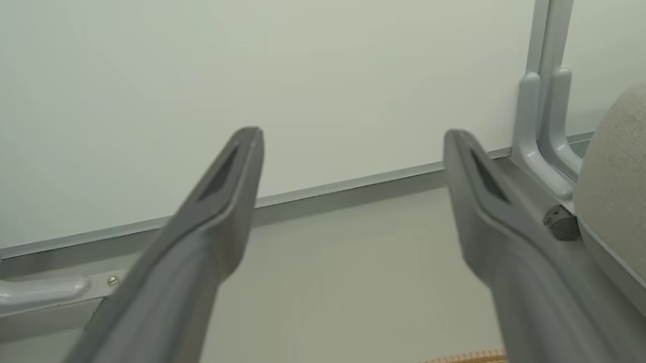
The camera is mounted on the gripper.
<question>what depth is the point at x=43, y=170 at
Report lengths in metres. A rough figure will do. Reply in plain English.</question>
<answer>The point at x=43, y=170 appears at a camera distance of 0.70 m.</answer>
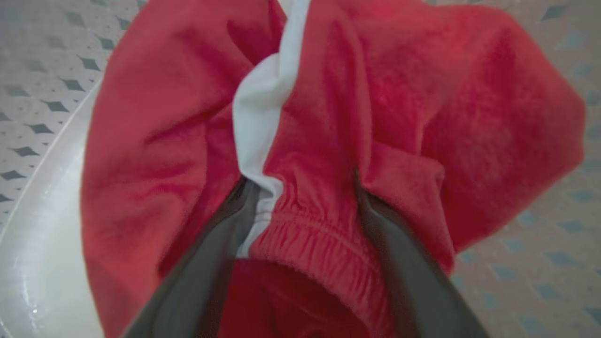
<question>what depth is the point at x=103, y=21 at
Report lengths in metres. A rough figure will do. Reply in plain English.</question>
<answer>The point at x=103, y=21 appears at a camera distance of 0.09 m.</answer>
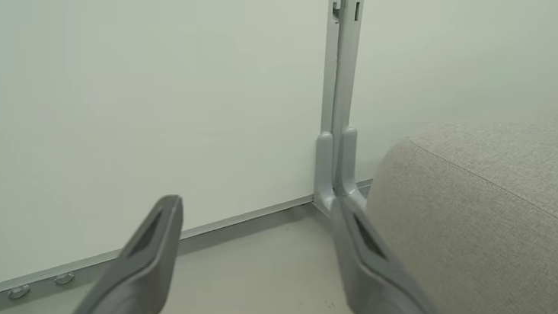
<question>what depth is the point at x=514, y=151 at
Report lengths in metres. A rough figure will do. Reply in plain English.</question>
<answer>The point at x=514, y=151 appears at a camera distance of 0.51 m.</answer>
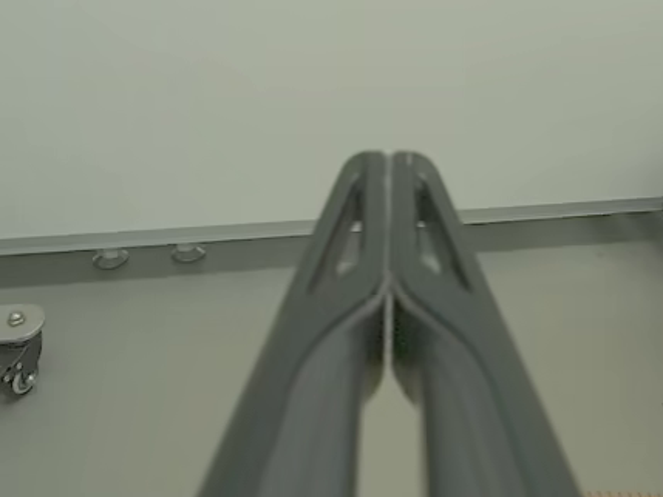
<question>what depth is the point at x=220, y=209 at
Report lengths in metres. A rough figure will do. Reply in plain English.</question>
<answer>The point at x=220, y=209 appears at a camera distance of 0.83 m.</answer>
